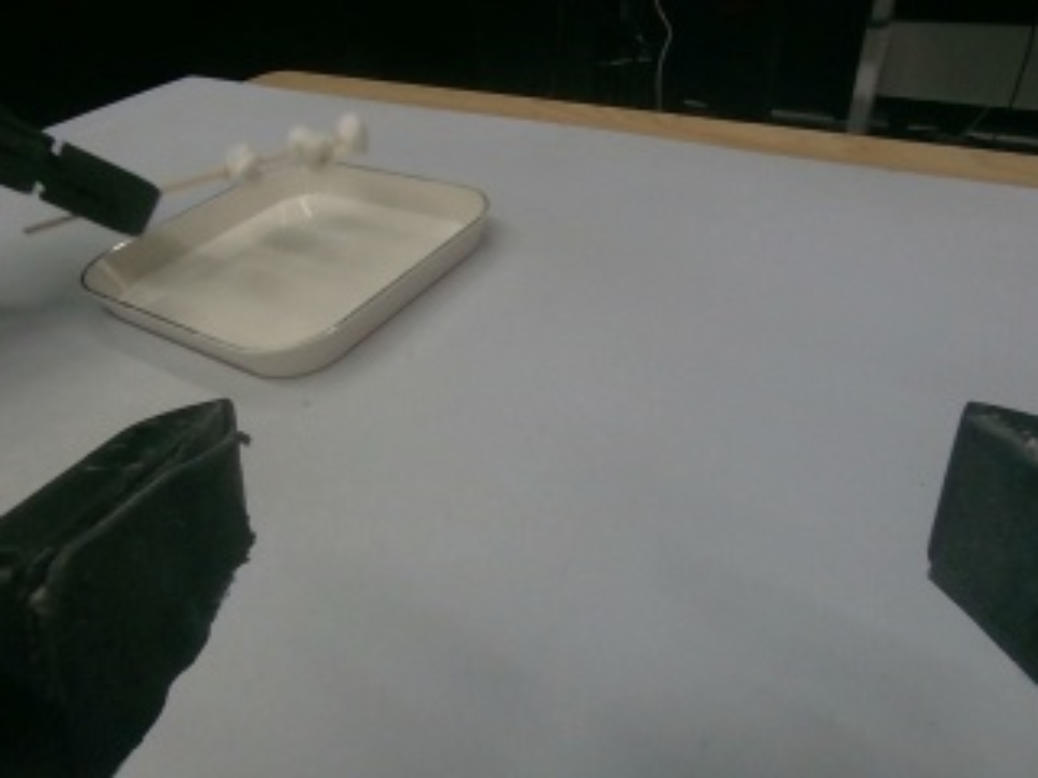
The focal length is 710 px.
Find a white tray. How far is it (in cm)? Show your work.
Pixel: (264, 280)
Edges: (162, 335), (461, 185)
Apparent size = √((461 − 162)² + (335 − 185)²) = 335 px
Real size ≈ 15.6 cm
Depth = focal length × real size ÷ apparent size = 710 × 15.6 ÷ 335 = 33.1 cm
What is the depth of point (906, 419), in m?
0.226
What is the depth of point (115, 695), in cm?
6.3
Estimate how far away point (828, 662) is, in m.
0.167
